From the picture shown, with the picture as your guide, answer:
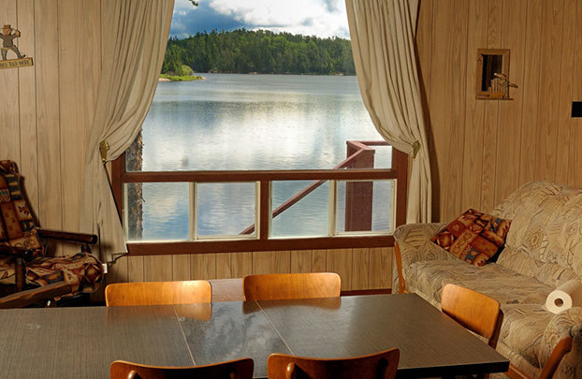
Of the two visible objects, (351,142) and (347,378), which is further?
(351,142)

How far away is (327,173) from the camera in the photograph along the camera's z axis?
5621mm

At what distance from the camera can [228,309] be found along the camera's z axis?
296cm

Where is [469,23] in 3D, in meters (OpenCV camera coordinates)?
(1.35, -1.25, 5.74)

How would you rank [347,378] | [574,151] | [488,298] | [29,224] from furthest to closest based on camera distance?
[574,151] → [29,224] → [488,298] → [347,378]

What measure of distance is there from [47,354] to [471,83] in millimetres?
4256

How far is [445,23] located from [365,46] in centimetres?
66

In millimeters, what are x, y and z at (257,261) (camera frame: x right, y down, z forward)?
(-245, 531, 5547)

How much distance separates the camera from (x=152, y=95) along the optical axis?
5251 mm

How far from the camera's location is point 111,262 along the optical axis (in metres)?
5.31

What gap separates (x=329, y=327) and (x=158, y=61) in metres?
3.05

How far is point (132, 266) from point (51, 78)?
56.0 inches

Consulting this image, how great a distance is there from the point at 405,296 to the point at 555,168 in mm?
3336

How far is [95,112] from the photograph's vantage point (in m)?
5.16

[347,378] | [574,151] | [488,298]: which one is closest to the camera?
[347,378]

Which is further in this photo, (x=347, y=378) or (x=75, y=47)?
(x=75, y=47)

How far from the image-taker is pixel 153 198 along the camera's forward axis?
5.38 metres

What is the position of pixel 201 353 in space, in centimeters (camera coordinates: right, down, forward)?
(-29, 53, 245)

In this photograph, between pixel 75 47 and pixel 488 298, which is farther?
pixel 75 47

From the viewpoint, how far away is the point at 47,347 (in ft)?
8.03

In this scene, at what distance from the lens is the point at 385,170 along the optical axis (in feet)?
18.9

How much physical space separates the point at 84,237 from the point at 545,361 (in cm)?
294

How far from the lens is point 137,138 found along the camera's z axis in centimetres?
535
